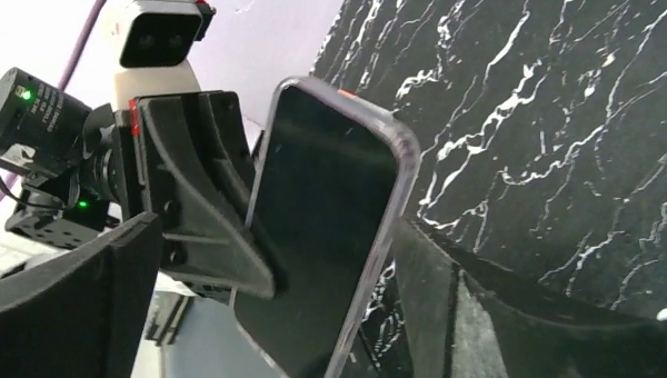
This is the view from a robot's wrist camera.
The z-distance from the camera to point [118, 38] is 25 centimeters.
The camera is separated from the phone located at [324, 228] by 21 centimeters.
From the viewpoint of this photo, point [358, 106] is 19 centimeters away.
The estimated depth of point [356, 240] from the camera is 20 centimeters.
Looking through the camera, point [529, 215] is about 35 centimeters away.
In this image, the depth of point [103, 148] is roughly 31 centimeters.
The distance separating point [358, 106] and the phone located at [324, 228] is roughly 6 centimeters.
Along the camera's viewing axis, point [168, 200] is 26 centimeters out.
